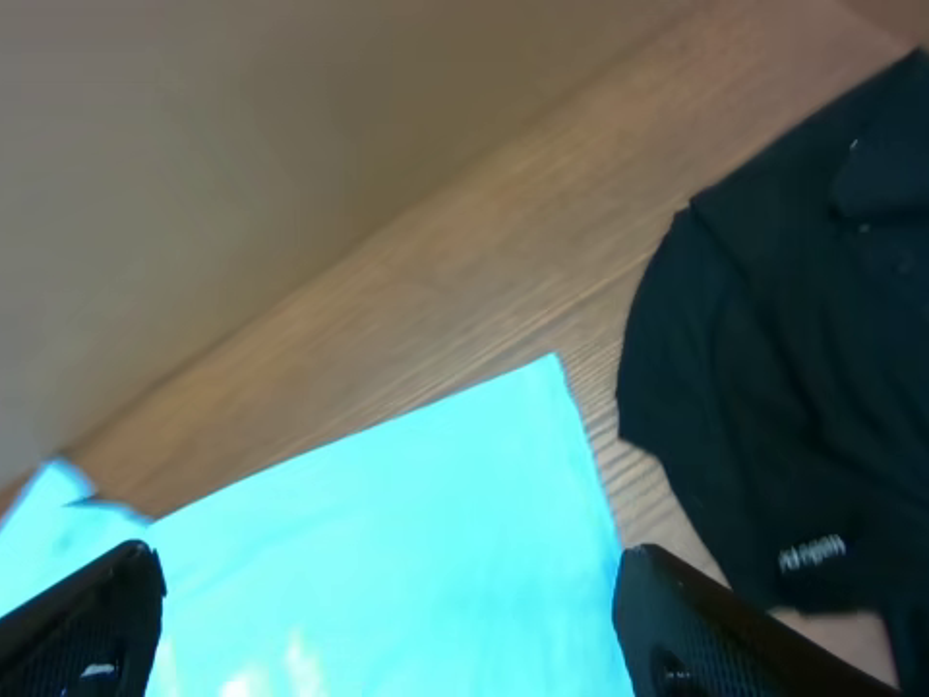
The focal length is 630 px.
The dark cloth at (815, 380) is to the right of the end effector, true?
Yes.

Tell me how much farther the gripper must advance to line up with the fabric at (395, 570).
11.9 inches.

If we only count the gripper's forward direction, how far is the dark cloth at (815, 380) from the fingertips?
12.0 inches.

